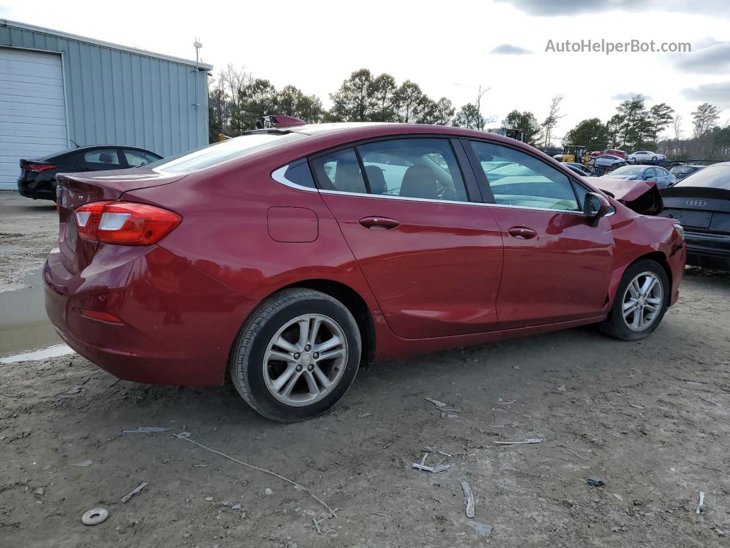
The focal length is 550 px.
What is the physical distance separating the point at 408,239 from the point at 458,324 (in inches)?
26.6

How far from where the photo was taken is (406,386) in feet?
11.3

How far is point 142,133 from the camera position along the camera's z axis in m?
18.1

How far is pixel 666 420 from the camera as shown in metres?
3.09

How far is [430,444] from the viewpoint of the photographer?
2.72 m

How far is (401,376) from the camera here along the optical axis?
3.59 meters

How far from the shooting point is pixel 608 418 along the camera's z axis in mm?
3082

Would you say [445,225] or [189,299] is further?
[445,225]

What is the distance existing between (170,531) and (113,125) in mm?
18078

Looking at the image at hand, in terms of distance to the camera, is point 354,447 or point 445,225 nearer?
point 354,447

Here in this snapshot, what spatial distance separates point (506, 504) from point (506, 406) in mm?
965

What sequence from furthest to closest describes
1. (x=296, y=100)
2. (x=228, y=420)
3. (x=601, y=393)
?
1. (x=296, y=100)
2. (x=601, y=393)
3. (x=228, y=420)

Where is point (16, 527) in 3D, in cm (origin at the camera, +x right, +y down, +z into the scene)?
(-131, 95, 205)

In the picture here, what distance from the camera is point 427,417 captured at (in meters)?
3.03

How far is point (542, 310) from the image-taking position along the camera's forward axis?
3.75 meters

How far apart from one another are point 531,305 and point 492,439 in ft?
3.90

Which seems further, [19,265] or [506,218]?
[19,265]

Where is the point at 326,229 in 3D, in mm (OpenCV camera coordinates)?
(-197, -229, 2785)

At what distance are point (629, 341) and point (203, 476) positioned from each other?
3529 millimetres

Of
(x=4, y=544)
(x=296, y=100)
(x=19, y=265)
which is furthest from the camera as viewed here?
(x=296, y=100)

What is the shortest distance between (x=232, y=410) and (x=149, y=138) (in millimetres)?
17391

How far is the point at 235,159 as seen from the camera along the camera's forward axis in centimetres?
280

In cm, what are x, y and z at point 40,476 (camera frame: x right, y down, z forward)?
(-141, 88, 237)
